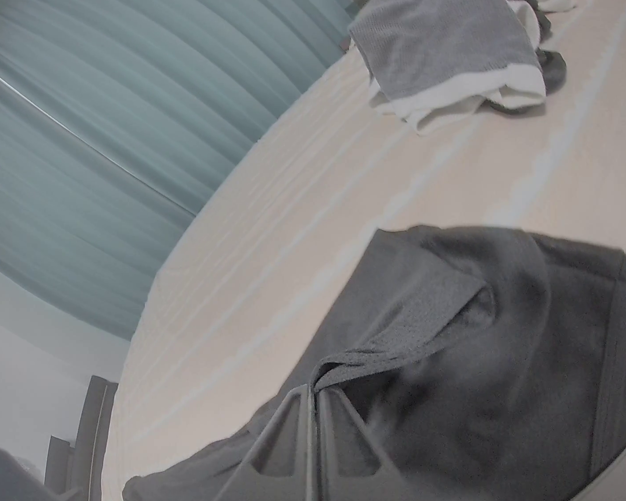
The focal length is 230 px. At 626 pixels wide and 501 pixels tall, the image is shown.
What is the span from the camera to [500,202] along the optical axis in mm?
117

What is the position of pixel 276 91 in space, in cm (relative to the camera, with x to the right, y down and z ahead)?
(-20.0, -88.8, 114.1)

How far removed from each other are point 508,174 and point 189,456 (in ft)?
1.290

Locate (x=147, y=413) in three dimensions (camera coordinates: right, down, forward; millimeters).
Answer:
(-318, 306, 314)

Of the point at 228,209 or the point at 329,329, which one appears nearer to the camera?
the point at 329,329

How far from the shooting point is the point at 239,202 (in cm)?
54.8

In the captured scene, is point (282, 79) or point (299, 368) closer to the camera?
point (299, 368)

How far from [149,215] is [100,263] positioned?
0.654 m

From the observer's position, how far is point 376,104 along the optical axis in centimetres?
30.1

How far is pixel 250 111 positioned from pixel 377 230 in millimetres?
1318

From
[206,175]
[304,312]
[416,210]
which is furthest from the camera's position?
[206,175]

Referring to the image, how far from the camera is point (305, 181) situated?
1.076 ft

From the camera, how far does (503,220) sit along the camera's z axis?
11.1 centimetres

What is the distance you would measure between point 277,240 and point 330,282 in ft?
0.411

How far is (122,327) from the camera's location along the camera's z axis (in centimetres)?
175.5

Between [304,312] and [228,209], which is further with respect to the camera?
[228,209]

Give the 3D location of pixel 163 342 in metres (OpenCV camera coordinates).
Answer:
(-0.336, 0.201, 0.431)

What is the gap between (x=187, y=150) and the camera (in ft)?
3.903

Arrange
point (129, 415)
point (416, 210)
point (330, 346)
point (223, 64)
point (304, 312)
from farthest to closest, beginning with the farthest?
point (223, 64)
point (129, 415)
point (304, 312)
point (416, 210)
point (330, 346)

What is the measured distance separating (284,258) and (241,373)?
129 millimetres

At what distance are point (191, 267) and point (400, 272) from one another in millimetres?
579

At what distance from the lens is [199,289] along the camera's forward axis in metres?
0.415

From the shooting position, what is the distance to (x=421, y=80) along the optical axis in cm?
18.8
